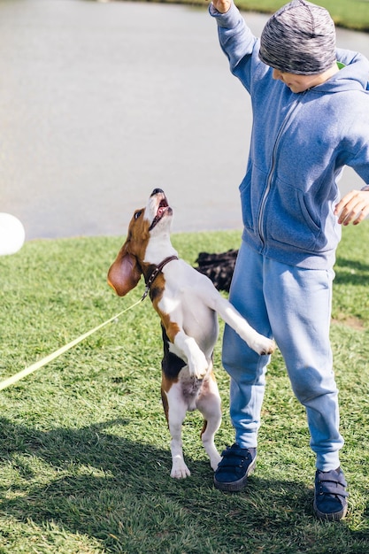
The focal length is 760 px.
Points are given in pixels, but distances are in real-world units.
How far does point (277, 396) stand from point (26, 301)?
7.32 ft

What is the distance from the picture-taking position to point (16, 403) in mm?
4281

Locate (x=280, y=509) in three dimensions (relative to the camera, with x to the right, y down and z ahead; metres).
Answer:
(0.42, 1.02, 3.36)

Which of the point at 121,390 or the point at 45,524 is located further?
the point at 121,390

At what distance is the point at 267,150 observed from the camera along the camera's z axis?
9.93 ft

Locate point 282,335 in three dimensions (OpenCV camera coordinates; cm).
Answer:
(40, 24, 313)

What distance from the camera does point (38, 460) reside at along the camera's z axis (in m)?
3.72

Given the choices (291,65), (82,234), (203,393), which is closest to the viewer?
(291,65)

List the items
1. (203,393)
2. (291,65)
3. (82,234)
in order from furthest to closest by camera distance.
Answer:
(82,234), (203,393), (291,65)

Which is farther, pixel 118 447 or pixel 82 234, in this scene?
pixel 82 234

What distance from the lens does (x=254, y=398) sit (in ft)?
11.4

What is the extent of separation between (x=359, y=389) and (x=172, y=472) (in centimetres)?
149

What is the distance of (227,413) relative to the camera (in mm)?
4250

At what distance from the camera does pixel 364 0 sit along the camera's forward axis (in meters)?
31.8

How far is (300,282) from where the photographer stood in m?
3.08

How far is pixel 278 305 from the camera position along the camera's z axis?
10.2 ft

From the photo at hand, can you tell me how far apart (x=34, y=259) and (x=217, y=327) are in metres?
3.69

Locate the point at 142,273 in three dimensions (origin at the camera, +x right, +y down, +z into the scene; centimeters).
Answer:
(-19, -1, 348)

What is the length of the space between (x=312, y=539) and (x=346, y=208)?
1.42 m

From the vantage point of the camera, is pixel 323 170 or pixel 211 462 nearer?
pixel 323 170

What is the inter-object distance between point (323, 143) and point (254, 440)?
4.92 feet

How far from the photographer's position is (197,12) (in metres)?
23.6

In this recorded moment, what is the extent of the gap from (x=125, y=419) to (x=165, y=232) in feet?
4.28
